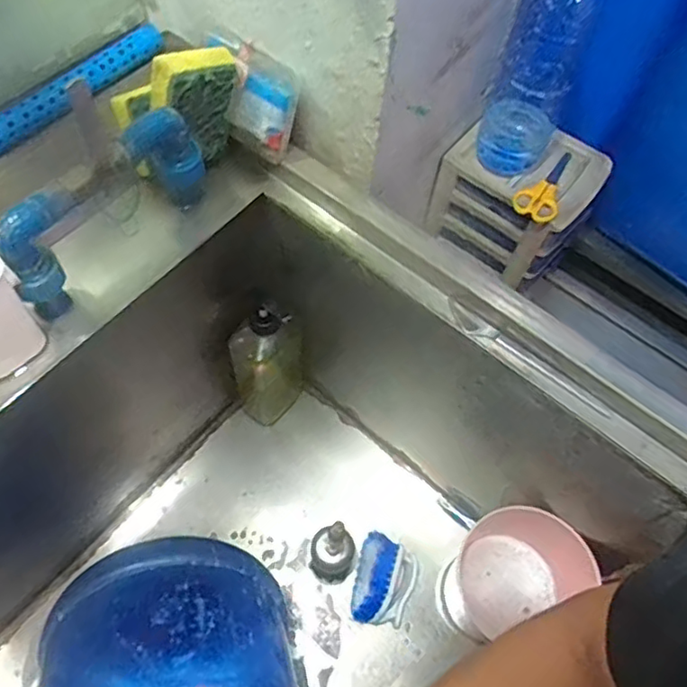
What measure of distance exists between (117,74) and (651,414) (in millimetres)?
571

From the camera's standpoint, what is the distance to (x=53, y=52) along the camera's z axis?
0.547m

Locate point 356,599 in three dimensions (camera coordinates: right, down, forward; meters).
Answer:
(0.016, 0.334, 0.805)

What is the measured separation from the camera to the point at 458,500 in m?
0.900

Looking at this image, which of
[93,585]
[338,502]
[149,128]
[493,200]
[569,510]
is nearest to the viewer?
[149,128]

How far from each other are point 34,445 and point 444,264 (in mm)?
613

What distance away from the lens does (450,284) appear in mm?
567

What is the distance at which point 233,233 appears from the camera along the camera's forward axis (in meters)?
0.706

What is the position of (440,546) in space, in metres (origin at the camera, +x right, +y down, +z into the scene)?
(0.135, 0.282, 0.861)

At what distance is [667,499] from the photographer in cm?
52.9

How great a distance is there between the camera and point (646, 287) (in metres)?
0.919

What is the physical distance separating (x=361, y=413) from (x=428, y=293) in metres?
0.411

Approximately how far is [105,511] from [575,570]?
2.045 feet

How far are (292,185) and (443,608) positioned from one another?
582mm

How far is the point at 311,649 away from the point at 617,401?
0.515 meters

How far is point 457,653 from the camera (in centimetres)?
80.7

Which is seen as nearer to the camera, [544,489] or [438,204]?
[544,489]

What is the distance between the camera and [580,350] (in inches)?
20.77

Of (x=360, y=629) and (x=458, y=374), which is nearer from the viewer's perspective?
(x=458, y=374)

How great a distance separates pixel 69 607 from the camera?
1.959 ft

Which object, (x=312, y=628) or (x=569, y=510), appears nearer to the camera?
(x=569, y=510)

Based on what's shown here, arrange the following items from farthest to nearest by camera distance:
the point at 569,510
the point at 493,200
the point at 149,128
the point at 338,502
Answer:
the point at 338,502
the point at 493,200
the point at 569,510
the point at 149,128

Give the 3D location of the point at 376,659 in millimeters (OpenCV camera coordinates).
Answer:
(43, 410, 800)
